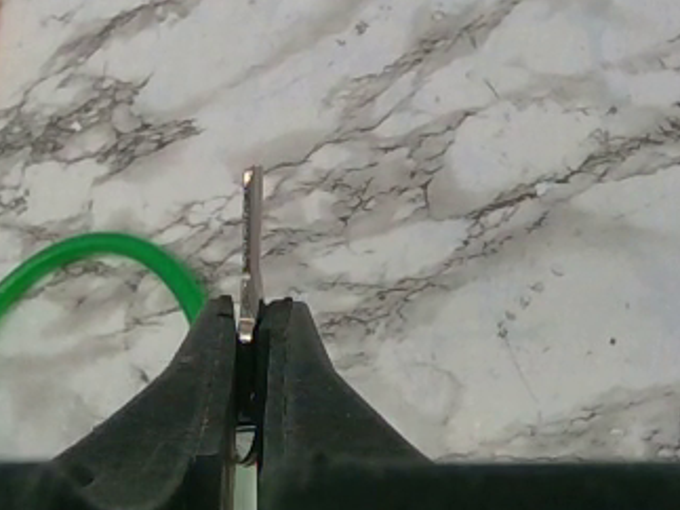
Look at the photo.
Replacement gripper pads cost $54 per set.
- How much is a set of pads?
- $54 per set
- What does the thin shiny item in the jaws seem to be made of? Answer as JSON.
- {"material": "metal"}
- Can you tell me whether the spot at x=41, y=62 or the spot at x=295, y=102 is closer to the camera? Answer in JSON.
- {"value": "spot at x=295, y=102"}
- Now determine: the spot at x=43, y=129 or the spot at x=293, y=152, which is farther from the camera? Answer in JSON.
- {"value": "spot at x=43, y=129"}
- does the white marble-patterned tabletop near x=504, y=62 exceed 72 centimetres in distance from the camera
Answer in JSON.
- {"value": false}
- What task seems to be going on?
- Gripping a small, thin object
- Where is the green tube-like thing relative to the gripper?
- The green tube-like thing is next to the gripper, on its left.
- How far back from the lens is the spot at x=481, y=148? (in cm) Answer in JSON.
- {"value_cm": 38.3}
